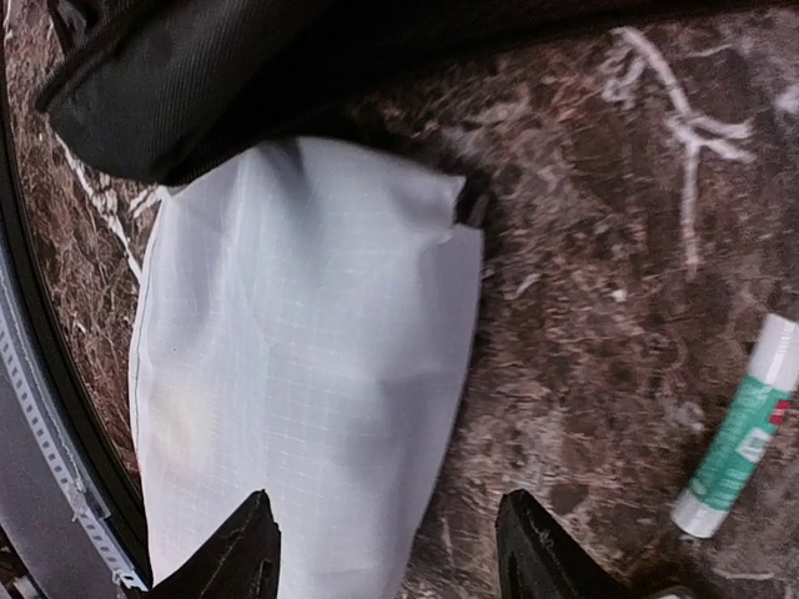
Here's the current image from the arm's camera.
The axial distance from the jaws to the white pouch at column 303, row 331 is 3.7 cm.
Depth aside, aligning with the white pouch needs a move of 2.3 cm to the left and 3.0 cm up.
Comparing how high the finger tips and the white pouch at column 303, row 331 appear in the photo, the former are lower.
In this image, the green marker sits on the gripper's right.
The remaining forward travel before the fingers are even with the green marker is 1.1 cm.
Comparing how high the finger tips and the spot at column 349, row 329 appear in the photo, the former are lower.
